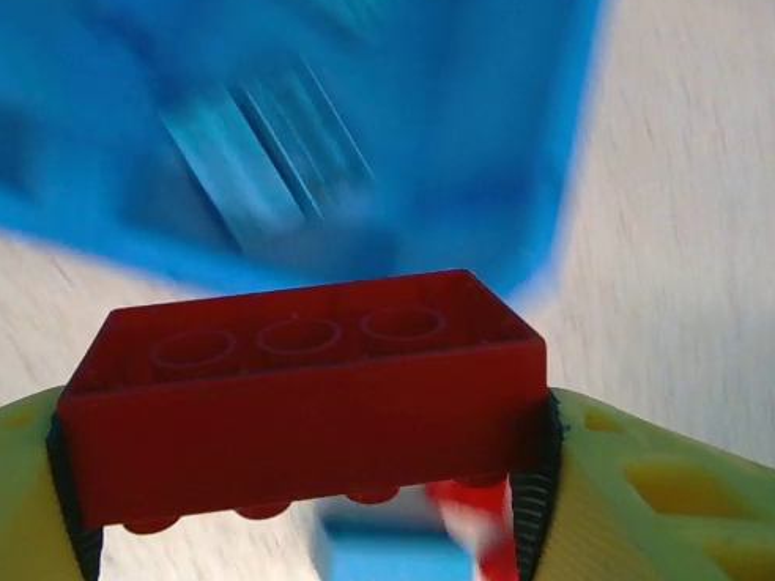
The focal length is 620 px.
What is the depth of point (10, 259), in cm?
26.7
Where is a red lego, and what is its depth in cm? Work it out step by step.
Position in the image: (259, 402)
Edge pixels: (62, 429), (543, 370)
Size in the image = √((543 - 62)² + (429 - 370)²) = 485 px
Actual size ≈ 6.3 cm
Depth = focal length · actual size / size in the image = 620 · 6.3 / 485 = 8.1 cm
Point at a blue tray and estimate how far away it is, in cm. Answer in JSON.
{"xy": [18, 122], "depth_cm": 27.2}
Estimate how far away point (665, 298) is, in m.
0.33
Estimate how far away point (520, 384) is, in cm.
8.1
